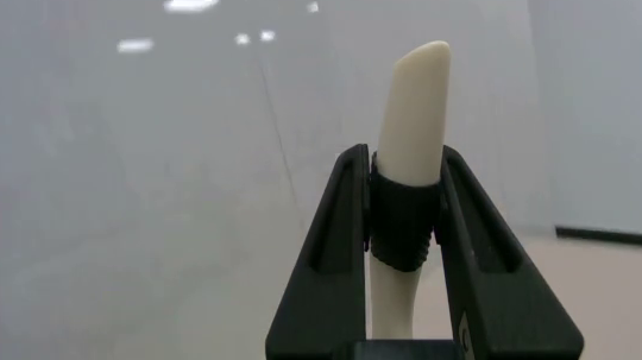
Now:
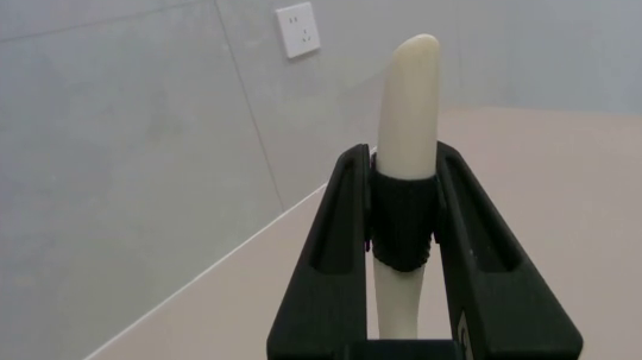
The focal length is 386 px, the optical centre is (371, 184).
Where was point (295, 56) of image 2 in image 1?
hidden
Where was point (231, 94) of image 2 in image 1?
[295, 253]
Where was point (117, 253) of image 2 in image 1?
out of view
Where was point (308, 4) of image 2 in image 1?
hidden
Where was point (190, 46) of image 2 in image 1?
[265, 218]
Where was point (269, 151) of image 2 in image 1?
hidden
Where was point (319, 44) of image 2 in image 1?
hidden
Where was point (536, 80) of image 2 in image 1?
[575, 200]
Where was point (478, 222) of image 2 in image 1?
on the gripper
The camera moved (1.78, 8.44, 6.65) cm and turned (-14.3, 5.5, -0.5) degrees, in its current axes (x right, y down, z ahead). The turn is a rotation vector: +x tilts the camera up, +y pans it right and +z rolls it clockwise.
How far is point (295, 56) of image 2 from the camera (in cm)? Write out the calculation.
Match in image 1: hidden, so can't triangulate
Depth by eye ≈ 62.6 cm
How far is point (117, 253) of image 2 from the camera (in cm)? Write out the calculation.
Match in image 1: out of view, so can't triangulate
Depth by eye ≈ 45.9 cm
